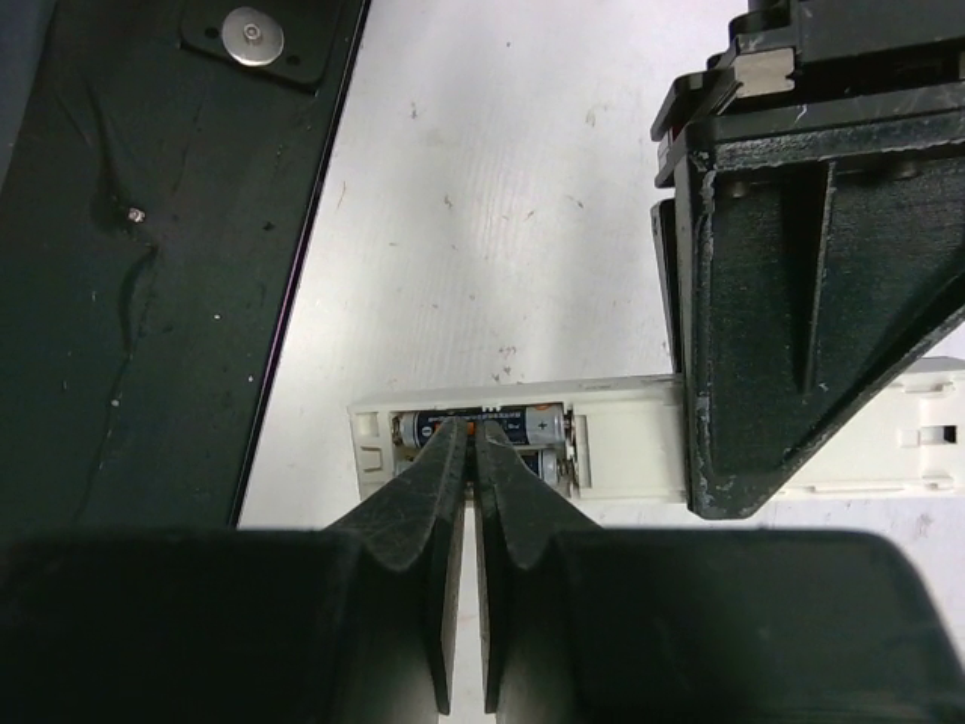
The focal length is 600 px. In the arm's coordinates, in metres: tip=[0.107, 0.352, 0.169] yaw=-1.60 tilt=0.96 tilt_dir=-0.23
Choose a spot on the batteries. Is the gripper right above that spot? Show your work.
Batteries: pixel (528, 426)
Spot straight below the gripper: (385, 415)
Error right in the image ≈ 0.013 m
Error up in the image ≈ 0.002 m
Image right, in the arm's axes = (cos(yaw), sin(yaw)) = (cos(-1.60), sin(-1.60)) = (-0.029, -1.000)
Image up, in the arm's axes = (-sin(yaw), cos(yaw)) = (1.000, -0.029)
Move = error right × image right + error up × image up = 0.013 × (-0.029, -1.000) + 0.002 × (1.000, -0.029) = (0.002, -0.013) m
Goal = tip + move = (0.107, 0.352) + (0.002, -0.013) = (0.109, 0.339) m
Distance to move = √(0.002² + (-0.013)²) = 0.013 m
Lined up (within 0.02 m)? 0.013 < 0.02, so yes
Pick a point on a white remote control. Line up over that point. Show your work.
White remote control: pixel (626, 453)
Spot straight below the gripper: (385, 415)
Error right in the image ≈ 0.034 m
Error up in the image ≈ -0.004 m
Image right, in the arm's axes = (cos(yaw), sin(yaw)) = (cos(-1.60), sin(-1.60)) = (-0.029, -1.000)
Image up, in the arm's axes = (-sin(yaw), cos(yaw)) = (1.000, -0.029)
Move = error right × image right + error up × image up = 0.034 × (-0.029, -1.000) + (-0.004) × (1.000, -0.029) = (-0.005, -0.034) m
Goal = tip + move = (0.107, 0.352) + (-0.005, -0.034) = (0.102, 0.318) m
Distance to move = √((-0.005)² + (-0.034)²) = 0.034 m
Lined up before moving (within 0.02 m)? 0.034 ≥ 0.02, so no
